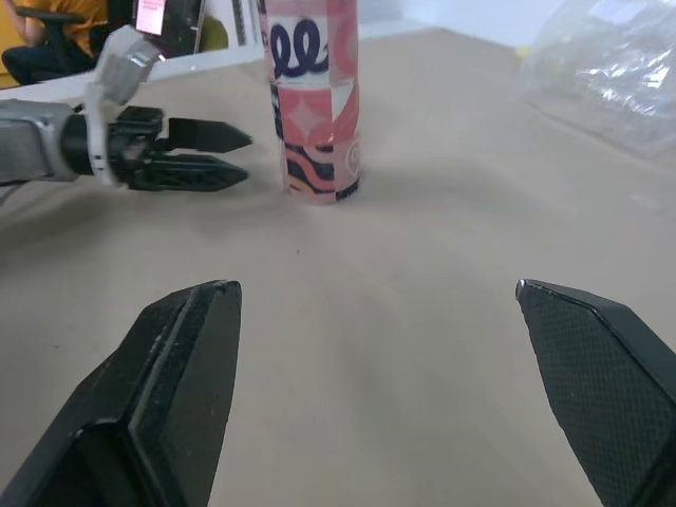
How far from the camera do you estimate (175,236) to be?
28.3 cm

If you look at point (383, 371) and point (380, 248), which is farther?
point (380, 248)

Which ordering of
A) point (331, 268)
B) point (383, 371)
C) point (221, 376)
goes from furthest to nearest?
point (331, 268), point (383, 371), point (221, 376)

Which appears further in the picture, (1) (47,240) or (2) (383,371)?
(1) (47,240)

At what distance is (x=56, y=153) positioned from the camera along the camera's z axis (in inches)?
11.44

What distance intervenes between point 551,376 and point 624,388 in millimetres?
22

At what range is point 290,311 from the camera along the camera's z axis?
0.739 ft

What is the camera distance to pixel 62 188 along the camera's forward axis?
0.34 m

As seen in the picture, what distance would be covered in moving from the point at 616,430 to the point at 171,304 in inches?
3.11

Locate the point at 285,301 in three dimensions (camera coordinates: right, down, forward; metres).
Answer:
(-0.031, 0.026, 0.232)

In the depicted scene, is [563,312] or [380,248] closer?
[563,312]

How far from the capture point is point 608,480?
0.224 ft

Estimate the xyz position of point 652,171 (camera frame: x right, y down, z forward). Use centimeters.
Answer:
(26.7, -7.2, 34.8)

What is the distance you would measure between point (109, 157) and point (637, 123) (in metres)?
0.47

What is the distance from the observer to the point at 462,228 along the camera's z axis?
0.28 meters

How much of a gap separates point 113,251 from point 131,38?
0.497 ft

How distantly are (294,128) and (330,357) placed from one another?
0.17 meters

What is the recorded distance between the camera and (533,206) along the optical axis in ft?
1.00

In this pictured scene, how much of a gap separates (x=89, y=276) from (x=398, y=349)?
7.64 inches

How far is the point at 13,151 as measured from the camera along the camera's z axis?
0.929 ft

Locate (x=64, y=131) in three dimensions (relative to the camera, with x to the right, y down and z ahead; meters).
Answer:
(-0.196, -0.088, 0.289)

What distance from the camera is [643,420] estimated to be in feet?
0.20

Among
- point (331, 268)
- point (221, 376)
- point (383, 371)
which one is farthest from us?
point (331, 268)
